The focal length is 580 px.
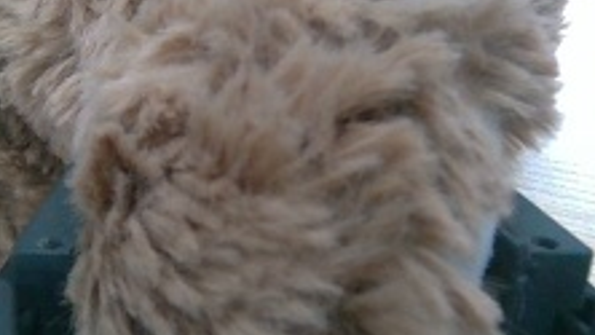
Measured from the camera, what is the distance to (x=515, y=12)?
7.5cm

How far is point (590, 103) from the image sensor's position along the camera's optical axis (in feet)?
0.725

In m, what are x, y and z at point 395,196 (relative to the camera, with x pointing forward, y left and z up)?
(0.065, -0.010, -0.003)

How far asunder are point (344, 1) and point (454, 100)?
1.7 cm

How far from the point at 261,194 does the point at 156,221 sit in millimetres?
12

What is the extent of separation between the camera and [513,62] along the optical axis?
76mm

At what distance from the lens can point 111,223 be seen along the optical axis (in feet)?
0.208

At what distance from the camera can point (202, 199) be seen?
6.3 cm

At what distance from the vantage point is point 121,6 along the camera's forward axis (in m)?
0.076

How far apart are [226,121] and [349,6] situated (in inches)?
0.82

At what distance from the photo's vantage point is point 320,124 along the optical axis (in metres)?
0.066

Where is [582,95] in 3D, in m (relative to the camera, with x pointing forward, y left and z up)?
(0.224, -0.102, 0.026)

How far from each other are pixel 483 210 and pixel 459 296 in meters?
0.011

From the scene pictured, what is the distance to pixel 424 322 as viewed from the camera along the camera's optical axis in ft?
0.212

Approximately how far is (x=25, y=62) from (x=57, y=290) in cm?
3.5

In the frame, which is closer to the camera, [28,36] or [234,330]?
[234,330]

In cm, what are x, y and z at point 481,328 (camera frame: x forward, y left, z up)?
(6.9, -2.0, -1.8)

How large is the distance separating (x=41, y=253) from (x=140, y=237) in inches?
0.54

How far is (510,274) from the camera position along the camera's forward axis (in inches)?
3.06
